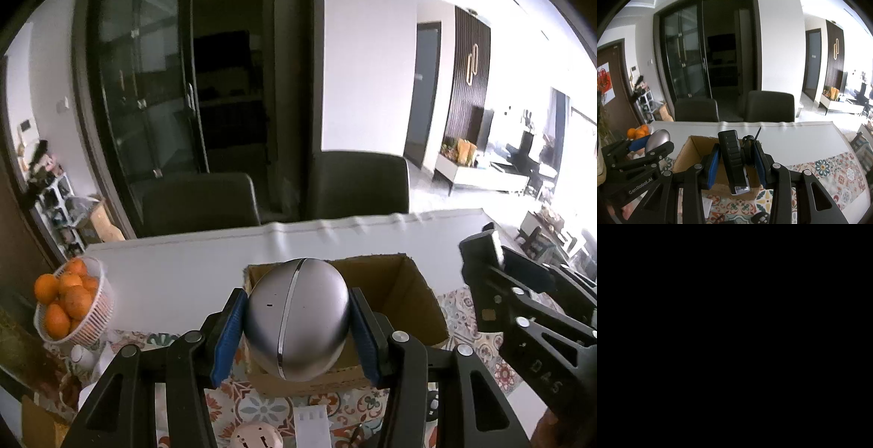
From where this photo was taken, how far away is the bench at <795, 138> in millimetres? Leave out the unit.

494

depth of the surface at <658, 70>
I need it in millimetres. Leave out the unit.

1224

What's the camera's distance to the surface at <712, 126> in millimetres? Leave out the unit.

618

distance from camera to the surface at <686, 158> in millimetres? Leave out the unit.

296

Taking 2000 mm as the threshold, is the surface at <695, 102> beyond it from the camera? Answer yes or no.

No

Farther one, the surface at <724, 54> or the surface at <777, 59>?

surface at <724, 54>

